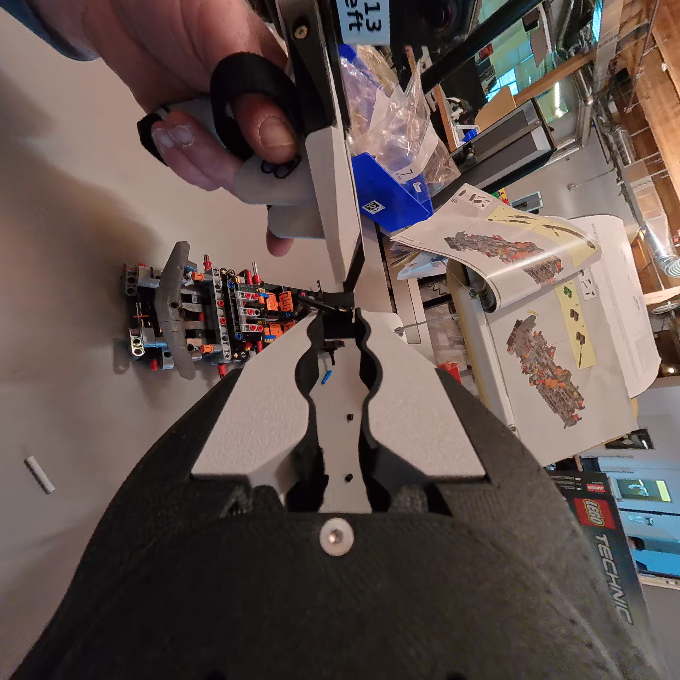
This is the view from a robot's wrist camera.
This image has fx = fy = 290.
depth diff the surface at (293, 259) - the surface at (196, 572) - 0.344 metres
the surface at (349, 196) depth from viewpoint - 0.134 metres
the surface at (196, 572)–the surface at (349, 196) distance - 0.139 metres
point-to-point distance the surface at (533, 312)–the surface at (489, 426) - 0.407 metres
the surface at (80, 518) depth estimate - 0.178 metres
